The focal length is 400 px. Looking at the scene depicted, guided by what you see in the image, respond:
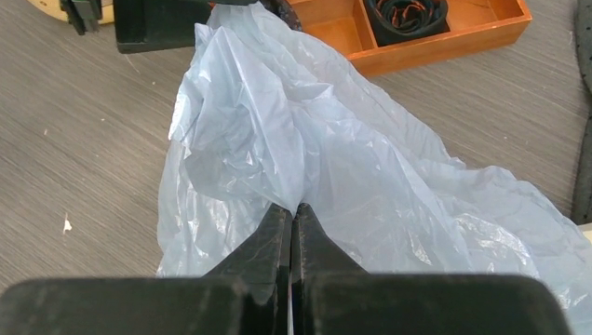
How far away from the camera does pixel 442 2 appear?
420mm

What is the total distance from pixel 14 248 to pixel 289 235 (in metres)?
0.45

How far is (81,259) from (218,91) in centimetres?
34.9

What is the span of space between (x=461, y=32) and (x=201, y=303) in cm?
46.3

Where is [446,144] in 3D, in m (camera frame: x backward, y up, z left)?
(-0.440, 0.025, -0.166)

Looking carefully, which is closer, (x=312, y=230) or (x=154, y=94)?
(x=312, y=230)

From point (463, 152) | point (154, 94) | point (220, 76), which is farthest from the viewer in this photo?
point (154, 94)

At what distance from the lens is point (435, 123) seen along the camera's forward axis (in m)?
0.45

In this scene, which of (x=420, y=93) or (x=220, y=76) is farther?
(x=420, y=93)

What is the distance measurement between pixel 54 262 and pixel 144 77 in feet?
0.76

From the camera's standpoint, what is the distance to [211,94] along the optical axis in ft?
0.55

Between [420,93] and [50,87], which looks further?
[50,87]

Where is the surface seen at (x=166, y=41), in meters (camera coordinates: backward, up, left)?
(-0.268, 0.084, 0.087)

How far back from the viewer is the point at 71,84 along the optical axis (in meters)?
0.50

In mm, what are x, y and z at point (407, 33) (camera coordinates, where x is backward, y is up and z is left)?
(-410, 137, -115)

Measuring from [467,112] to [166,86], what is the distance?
1.162 feet

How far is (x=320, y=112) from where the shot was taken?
0.582 feet

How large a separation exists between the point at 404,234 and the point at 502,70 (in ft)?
1.23

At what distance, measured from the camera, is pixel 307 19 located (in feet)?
1.58

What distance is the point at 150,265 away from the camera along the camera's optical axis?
42.1 cm

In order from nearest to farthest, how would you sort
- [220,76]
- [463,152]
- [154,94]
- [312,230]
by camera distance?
[312,230] < [220,76] < [463,152] < [154,94]

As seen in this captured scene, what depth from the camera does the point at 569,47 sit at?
0.47 m

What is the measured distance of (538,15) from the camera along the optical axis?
48.3 cm
